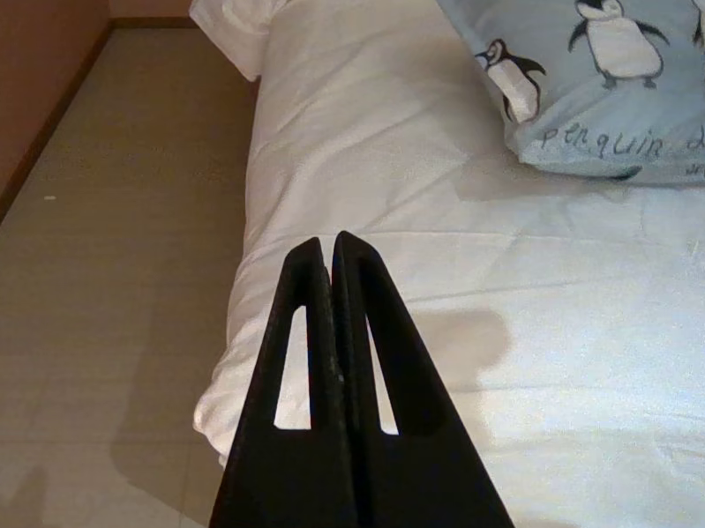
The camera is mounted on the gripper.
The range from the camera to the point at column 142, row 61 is 1.960 m.
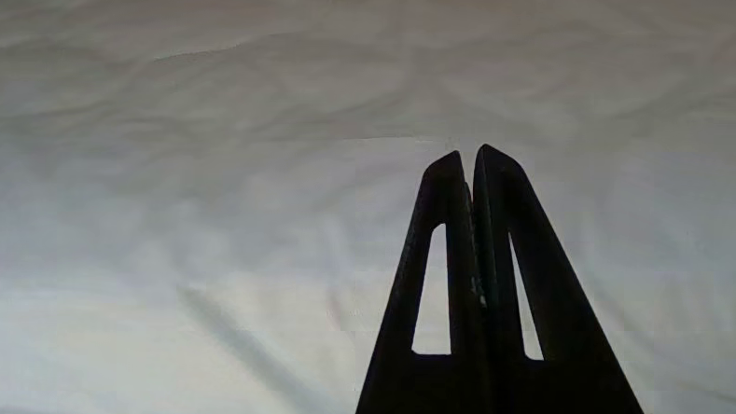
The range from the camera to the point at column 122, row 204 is 0.503 m.
